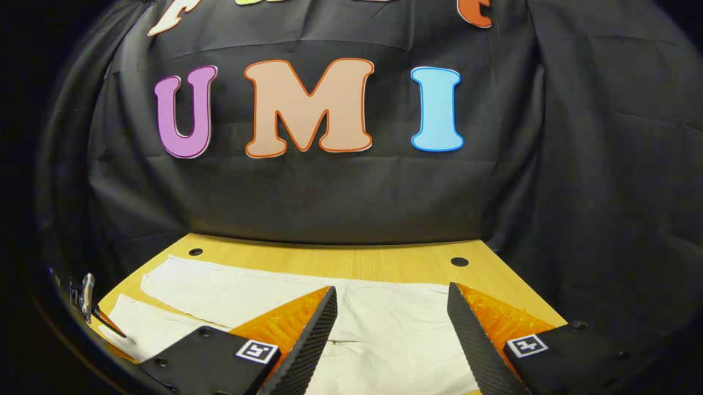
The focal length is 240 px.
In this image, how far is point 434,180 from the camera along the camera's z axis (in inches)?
27.18

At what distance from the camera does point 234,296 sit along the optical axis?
0.47 metres

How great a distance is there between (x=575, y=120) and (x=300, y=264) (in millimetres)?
1074

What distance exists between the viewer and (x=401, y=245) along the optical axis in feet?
2.50

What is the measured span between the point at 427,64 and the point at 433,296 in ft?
2.48

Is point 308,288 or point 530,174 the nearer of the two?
point 308,288

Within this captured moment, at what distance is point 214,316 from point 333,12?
0.99 meters

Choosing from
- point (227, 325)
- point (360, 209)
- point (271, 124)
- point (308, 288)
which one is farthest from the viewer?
point (360, 209)

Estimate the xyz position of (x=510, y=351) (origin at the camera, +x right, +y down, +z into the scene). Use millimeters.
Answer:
(62, 76, 62)

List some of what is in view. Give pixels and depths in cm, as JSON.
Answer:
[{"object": "black booth wall", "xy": [328, 197], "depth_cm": 70.8}, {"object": "trousers", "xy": [388, 351], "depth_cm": 33.4}]

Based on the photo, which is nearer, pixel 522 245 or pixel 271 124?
pixel 271 124

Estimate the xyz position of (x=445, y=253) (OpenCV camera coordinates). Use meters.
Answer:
(0.290, 0.205, 0.691)

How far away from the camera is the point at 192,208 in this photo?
0.72 m

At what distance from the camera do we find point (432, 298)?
48.2 centimetres

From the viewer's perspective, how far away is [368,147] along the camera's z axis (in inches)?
26.22

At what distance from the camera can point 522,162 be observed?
2.229 feet

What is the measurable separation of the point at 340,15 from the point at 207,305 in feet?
3.24

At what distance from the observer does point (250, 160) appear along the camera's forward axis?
657 millimetres
